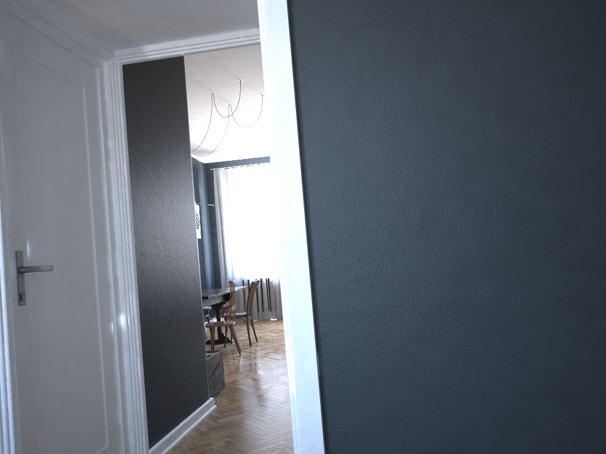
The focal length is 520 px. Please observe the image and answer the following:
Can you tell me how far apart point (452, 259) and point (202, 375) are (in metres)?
2.65

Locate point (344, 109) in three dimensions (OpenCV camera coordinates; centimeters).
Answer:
(13, -40, 165)

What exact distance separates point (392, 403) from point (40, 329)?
4.72 feet

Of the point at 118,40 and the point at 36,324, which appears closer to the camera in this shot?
the point at 36,324

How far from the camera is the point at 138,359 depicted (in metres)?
2.73

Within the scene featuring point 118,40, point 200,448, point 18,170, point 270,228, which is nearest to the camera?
point 18,170

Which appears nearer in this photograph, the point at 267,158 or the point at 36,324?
the point at 36,324

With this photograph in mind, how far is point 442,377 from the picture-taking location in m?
1.58

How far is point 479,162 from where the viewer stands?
1.58m

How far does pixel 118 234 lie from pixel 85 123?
22.9 inches

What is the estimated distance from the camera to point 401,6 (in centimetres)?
163

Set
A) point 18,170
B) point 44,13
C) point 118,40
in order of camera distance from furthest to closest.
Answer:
1. point 118,40
2. point 44,13
3. point 18,170

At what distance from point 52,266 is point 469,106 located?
5.60ft

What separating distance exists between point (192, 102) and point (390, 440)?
5376 millimetres

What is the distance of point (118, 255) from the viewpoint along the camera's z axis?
2725 millimetres

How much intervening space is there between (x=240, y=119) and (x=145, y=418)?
5076mm

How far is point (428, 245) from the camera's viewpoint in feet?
5.23

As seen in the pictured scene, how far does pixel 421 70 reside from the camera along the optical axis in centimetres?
161

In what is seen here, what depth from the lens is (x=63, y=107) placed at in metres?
2.42

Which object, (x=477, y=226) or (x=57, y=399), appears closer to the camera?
(x=477, y=226)

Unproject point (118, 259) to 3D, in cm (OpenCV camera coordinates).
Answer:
(-96, 12, 273)

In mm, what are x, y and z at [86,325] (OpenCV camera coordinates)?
(-1009, 421, 2449)

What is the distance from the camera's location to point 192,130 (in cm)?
751
